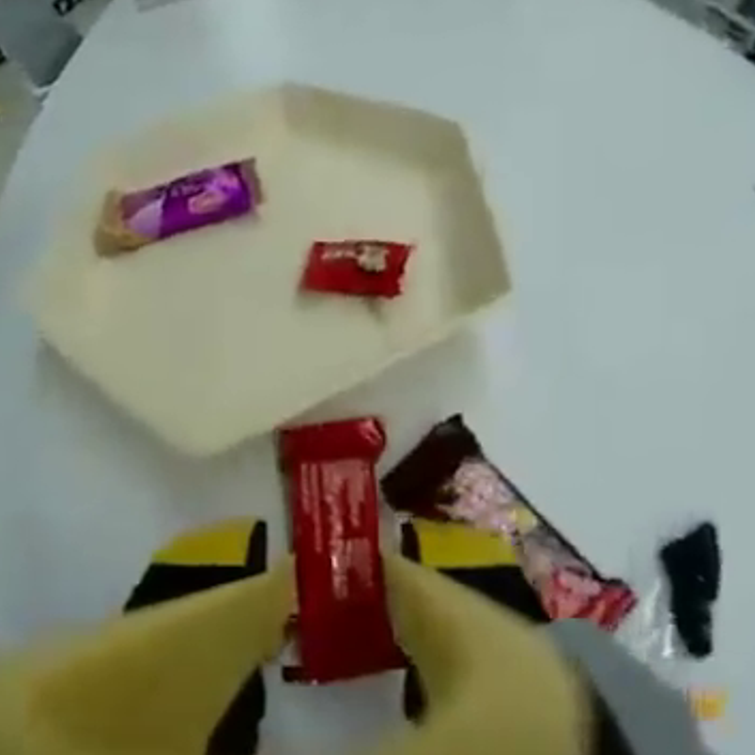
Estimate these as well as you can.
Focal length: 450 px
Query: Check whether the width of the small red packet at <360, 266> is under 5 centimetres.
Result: yes
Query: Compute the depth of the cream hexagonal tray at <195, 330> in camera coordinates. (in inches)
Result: The depth is 7.1 inches.
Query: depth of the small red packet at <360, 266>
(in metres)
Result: It's about 0.177 metres away.
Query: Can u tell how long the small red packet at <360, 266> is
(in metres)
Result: I make the small red packet at <360, 266> about 0.039 metres.
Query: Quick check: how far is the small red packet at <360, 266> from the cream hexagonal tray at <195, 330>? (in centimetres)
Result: My estimate is 7.3 centimetres.
